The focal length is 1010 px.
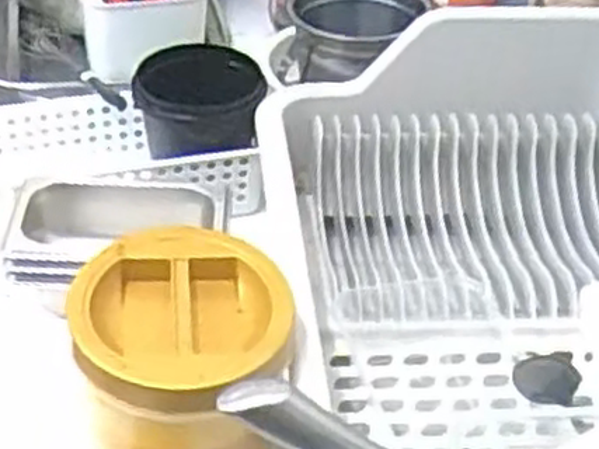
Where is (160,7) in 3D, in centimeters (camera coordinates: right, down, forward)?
(-13.2, -20.7, 95.4)

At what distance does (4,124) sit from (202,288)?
1.167 ft

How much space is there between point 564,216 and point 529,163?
0.061 metres

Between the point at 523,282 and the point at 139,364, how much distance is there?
1.159 ft

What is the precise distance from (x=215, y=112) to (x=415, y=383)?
0.974ft

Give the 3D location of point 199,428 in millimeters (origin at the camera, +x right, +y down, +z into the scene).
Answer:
(-61, 124, 612)

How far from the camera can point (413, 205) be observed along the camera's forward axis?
36.00 inches

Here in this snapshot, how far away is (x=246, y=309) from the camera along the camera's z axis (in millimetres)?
652

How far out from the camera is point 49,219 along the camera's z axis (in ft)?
2.766

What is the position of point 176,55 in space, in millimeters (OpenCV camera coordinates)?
(-115, -157, 931)

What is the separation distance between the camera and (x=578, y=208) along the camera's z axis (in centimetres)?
91.0

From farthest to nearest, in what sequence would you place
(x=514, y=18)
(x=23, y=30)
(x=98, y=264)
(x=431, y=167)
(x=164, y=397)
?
(x=23, y=30) → (x=431, y=167) → (x=514, y=18) → (x=98, y=264) → (x=164, y=397)

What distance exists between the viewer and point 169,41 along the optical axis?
0.975m

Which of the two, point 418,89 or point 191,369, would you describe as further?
point 418,89

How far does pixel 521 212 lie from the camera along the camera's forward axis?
0.922 m

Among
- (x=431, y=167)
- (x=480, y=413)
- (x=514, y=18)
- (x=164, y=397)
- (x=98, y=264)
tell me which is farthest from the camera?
(x=431, y=167)

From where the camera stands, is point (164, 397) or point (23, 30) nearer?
point (164, 397)

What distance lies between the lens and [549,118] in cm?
87.1

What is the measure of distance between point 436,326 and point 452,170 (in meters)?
0.180

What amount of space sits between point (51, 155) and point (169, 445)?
42.3 cm

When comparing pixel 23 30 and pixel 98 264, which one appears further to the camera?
pixel 23 30

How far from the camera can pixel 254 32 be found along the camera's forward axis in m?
1.140

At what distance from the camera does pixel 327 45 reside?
3.082 ft
